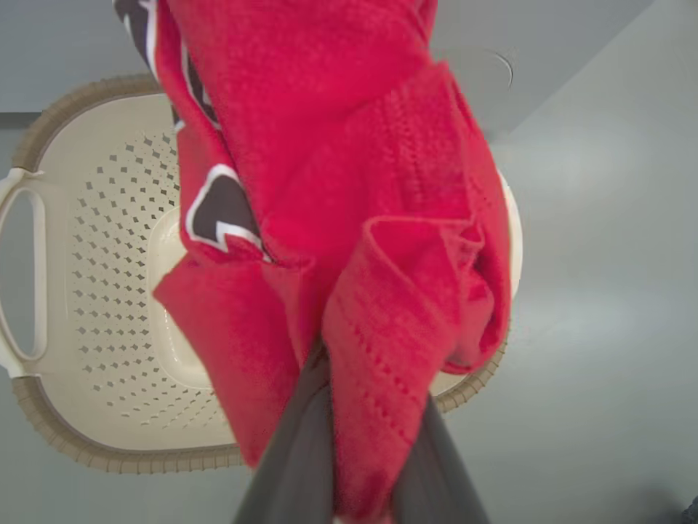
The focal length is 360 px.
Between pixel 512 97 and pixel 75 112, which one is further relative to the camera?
pixel 512 97

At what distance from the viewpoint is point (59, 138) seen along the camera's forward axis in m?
0.21

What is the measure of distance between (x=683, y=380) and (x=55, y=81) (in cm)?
68.2

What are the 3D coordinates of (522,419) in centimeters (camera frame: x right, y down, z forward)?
(17.2, 15.7, 34.5)

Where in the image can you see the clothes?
[339, 146]

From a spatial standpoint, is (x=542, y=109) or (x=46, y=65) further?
(x=542, y=109)

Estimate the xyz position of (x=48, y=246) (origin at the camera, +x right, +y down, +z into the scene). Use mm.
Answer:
(-190, -10, 229)

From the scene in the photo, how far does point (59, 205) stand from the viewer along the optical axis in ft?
0.77

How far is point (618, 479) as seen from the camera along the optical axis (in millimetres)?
347

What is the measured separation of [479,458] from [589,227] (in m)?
0.29

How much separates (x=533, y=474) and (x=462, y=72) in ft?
1.23

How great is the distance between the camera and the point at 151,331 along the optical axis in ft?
0.96

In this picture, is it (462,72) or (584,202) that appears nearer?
(462,72)

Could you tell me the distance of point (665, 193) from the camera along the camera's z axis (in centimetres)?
44.6

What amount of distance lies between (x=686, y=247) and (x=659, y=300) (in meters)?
0.10

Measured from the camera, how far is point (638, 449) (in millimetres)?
359

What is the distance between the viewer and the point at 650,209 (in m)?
0.43

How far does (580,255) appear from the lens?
398mm
